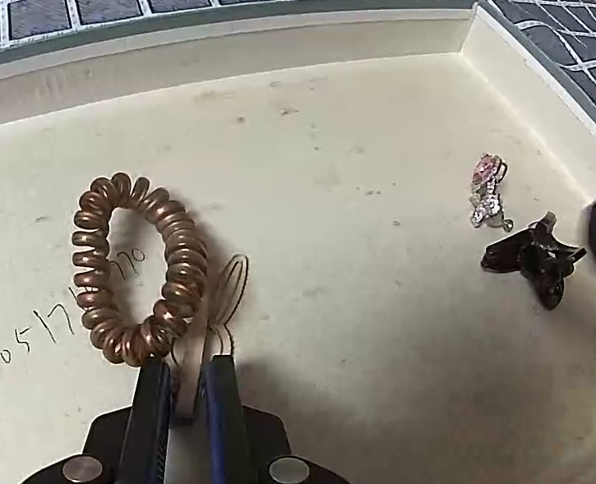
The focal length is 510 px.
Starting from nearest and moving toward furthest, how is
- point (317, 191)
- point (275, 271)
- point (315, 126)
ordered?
1. point (275, 271)
2. point (317, 191)
3. point (315, 126)

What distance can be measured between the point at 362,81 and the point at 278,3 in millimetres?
52

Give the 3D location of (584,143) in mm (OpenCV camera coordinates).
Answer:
(138, -45, 209)

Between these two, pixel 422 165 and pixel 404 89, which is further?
pixel 404 89

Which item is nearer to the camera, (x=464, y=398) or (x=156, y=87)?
(x=464, y=398)

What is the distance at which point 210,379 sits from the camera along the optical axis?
108mm

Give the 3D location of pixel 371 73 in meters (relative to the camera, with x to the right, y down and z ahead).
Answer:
(0.037, -0.079, 0.231)

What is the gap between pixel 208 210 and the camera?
16.6cm

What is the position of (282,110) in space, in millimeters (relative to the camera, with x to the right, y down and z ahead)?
(-5, -53, 202)

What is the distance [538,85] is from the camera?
8.84 inches

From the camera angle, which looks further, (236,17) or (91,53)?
(236,17)

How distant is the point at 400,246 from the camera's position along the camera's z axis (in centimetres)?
17.2

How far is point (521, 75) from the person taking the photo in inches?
9.10

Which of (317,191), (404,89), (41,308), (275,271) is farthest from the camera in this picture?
(404,89)

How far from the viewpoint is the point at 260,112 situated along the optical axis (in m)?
0.199

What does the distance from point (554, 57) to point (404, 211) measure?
0.682ft

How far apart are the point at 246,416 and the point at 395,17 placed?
0.657 ft

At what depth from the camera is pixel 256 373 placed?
136 millimetres

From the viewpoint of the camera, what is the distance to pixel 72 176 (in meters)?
0.165

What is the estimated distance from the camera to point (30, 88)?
0.170 metres

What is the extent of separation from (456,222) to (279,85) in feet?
0.308

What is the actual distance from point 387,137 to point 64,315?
5.56 inches

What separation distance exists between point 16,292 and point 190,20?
0.125 m
